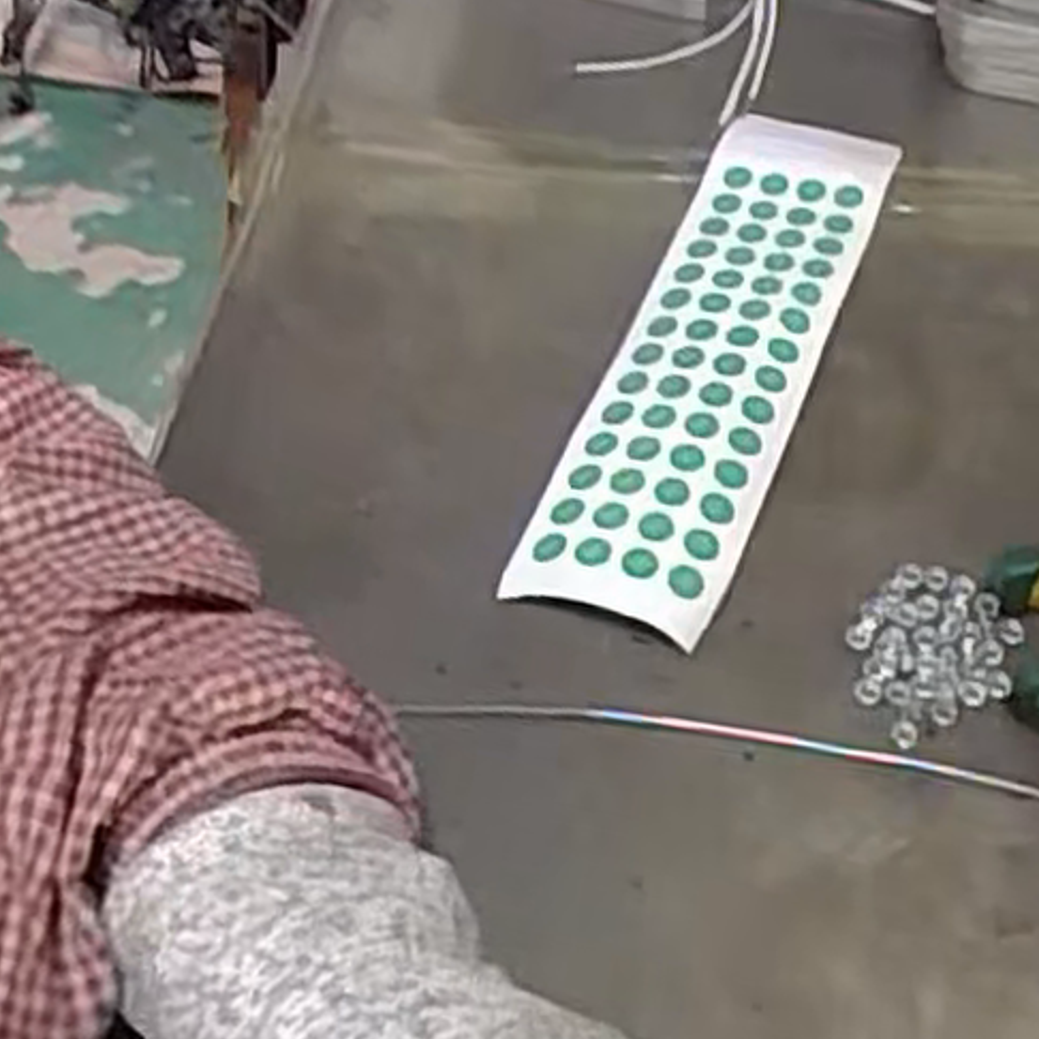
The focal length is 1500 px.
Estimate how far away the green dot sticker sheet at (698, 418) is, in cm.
46.2
